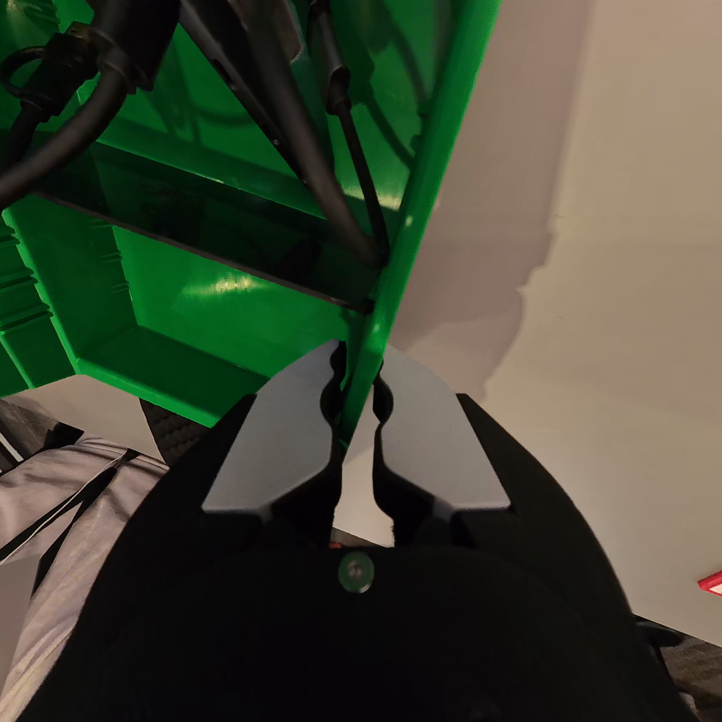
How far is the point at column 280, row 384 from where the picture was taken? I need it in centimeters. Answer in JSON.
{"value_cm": 10.0}
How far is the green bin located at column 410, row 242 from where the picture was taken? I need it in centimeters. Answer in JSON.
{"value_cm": 8.3}
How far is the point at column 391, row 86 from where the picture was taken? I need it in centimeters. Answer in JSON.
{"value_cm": 11.7}
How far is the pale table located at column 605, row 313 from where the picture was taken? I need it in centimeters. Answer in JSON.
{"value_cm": 14.6}
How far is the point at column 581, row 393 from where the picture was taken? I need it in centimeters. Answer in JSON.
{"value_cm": 17.2}
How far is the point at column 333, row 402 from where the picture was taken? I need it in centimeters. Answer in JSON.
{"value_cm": 10.6}
